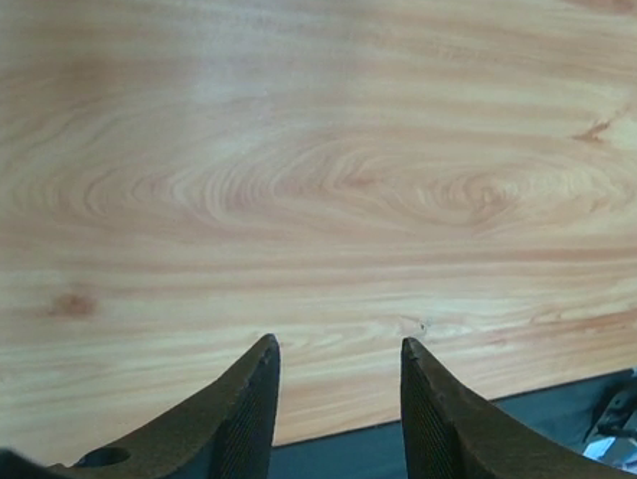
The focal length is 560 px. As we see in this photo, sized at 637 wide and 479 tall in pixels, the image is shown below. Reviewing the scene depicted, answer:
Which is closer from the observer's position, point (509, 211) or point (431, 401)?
point (431, 401)

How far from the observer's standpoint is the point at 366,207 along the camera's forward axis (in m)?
0.26

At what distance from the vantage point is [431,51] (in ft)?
0.74

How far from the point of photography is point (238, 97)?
206 millimetres

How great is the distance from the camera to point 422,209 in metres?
0.27

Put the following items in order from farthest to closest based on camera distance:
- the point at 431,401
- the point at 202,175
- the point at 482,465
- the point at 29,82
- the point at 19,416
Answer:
the point at 19,416, the point at 202,175, the point at 29,82, the point at 431,401, the point at 482,465

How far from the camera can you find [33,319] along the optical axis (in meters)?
0.22

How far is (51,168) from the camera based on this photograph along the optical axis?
0.637 feet

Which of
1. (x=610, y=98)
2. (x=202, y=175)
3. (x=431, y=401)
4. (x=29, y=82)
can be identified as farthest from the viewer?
(x=610, y=98)

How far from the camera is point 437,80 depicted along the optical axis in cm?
23.5

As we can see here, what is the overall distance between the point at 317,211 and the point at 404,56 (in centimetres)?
7.3

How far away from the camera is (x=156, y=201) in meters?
0.21

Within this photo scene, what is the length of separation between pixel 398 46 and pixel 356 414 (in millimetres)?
220

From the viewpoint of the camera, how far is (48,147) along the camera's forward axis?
0.19m

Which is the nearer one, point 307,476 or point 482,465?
point 482,465

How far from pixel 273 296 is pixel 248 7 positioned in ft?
0.41

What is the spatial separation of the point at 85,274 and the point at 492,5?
19.2cm

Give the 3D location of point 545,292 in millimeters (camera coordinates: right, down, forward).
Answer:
(146, 34, 353)

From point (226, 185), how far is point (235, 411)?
0.467ft

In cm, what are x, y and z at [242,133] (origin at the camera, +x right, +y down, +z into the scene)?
(-2.8, -3.9, 21.5)

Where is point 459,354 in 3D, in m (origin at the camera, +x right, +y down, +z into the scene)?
(0.090, 0.073, 0.351)

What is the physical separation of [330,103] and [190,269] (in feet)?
0.29
